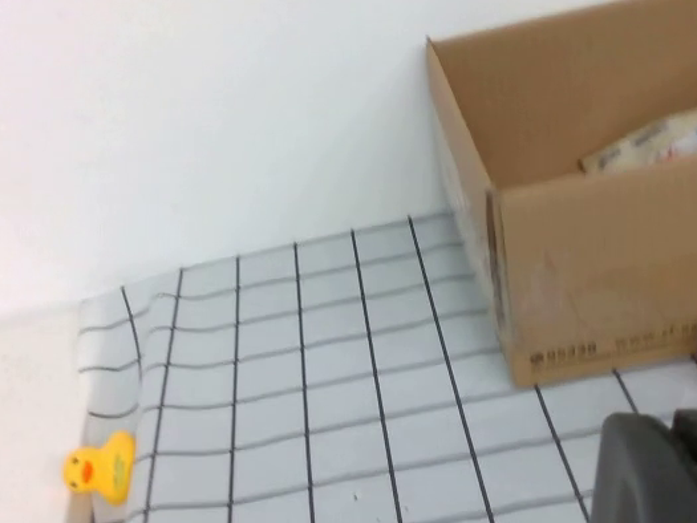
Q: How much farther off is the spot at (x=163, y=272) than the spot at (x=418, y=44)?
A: 9.4 cm.
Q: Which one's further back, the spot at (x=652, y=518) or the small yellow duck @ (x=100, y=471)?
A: The small yellow duck @ (x=100, y=471).
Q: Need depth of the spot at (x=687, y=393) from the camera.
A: 47.6 cm.
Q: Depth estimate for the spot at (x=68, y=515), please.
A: 51.0 cm.
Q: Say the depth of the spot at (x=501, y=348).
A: 51.7 cm.
